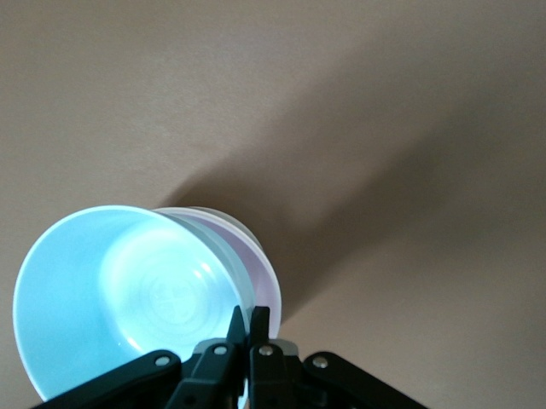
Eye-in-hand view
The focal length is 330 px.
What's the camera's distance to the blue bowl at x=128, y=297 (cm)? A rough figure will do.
20
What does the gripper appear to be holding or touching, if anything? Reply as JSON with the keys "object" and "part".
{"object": "bowl-like containers", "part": "rim"}
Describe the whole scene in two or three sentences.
A light blue, round, open container sits in front of a pale pinkish-lilac one, with black gripper jaws at their lower edge. The background is a plain beige surface, and a soft dark shadow stretches toward the upper right.
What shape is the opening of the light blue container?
Round, roughly circular
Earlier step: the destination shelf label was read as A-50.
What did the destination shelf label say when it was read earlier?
A-50
